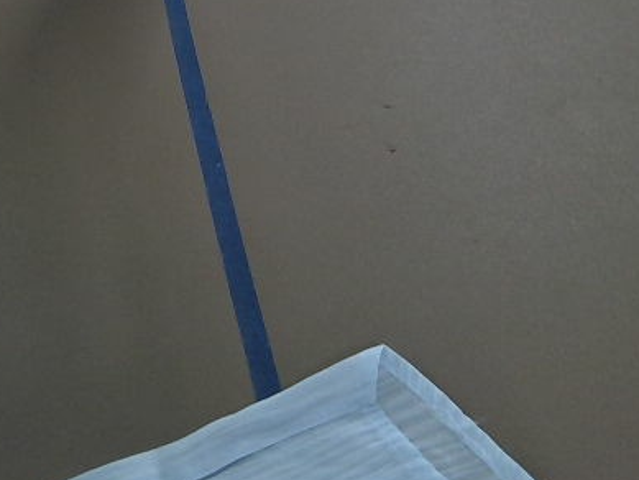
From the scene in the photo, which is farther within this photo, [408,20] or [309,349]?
[408,20]

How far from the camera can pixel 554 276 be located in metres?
0.286

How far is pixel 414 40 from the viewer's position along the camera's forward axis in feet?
1.098

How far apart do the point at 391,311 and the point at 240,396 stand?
2.54 inches

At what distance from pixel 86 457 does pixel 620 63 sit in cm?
26.0

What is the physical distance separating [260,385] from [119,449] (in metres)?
0.059

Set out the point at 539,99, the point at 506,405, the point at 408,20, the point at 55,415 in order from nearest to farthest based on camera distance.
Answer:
the point at 506,405 → the point at 55,415 → the point at 539,99 → the point at 408,20

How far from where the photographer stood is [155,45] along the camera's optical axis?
35.6 centimetres

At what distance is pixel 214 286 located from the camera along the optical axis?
30.3 cm

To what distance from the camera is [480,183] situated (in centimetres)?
30.4

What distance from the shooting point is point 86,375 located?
297mm

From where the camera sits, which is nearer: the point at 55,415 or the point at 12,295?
the point at 55,415

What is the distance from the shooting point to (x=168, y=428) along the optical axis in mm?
285

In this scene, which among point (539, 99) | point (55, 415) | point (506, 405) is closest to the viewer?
point (506, 405)

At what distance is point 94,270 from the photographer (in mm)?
314

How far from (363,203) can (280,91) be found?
0.067 metres

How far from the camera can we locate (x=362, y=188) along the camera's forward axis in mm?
311

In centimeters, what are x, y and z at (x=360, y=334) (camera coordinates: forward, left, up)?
(28.8, -1.5, -3.5)

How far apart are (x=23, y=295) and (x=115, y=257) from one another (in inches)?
1.70

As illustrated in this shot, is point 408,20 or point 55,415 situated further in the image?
point 408,20

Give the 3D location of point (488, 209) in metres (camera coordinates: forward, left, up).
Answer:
(0.299, -0.064, 0.012)

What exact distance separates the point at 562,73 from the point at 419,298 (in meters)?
0.112

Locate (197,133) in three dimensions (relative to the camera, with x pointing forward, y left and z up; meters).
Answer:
(0.332, 0.054, 0.047)
